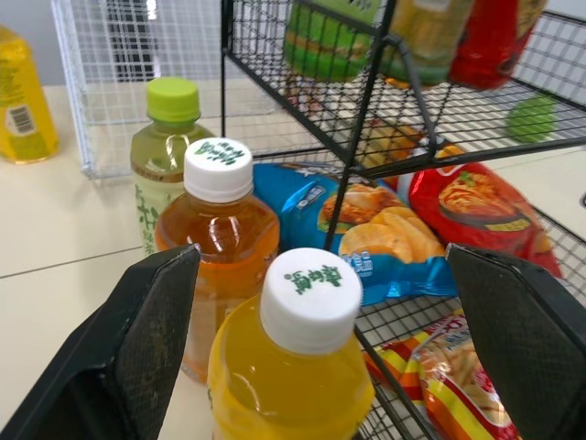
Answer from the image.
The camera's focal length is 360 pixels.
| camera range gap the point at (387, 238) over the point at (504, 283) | 18.3 cm |
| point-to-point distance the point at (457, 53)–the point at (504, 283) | 21.9 cm |
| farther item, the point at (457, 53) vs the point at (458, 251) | the point at (457, 53) |
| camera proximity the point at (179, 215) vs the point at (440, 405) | the point at (179, 215) |
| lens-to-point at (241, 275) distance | 17.4 cm |
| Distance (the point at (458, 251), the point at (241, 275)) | 10.6 cm |
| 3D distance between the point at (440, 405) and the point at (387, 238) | 10.9 cm |
